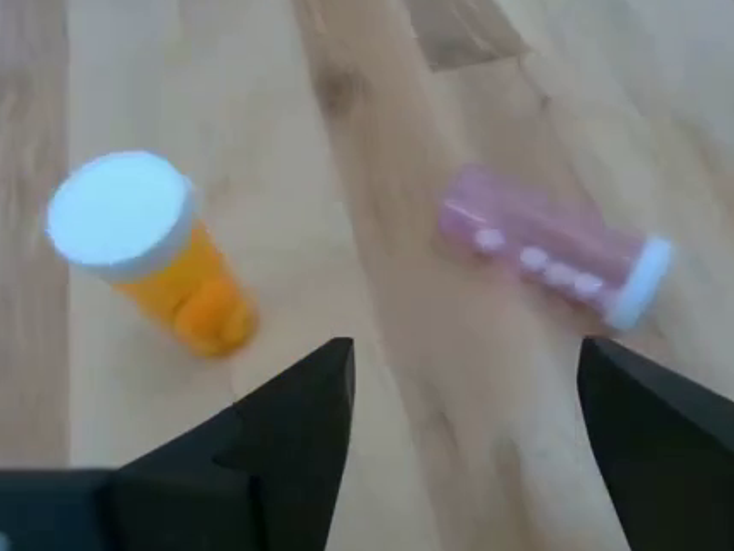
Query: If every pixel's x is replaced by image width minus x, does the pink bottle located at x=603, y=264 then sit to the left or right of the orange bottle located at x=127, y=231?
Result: left
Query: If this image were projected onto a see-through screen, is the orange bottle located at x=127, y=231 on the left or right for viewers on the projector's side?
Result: left
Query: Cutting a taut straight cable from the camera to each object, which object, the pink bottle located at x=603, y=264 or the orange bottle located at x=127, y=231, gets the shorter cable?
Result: the orange bottle
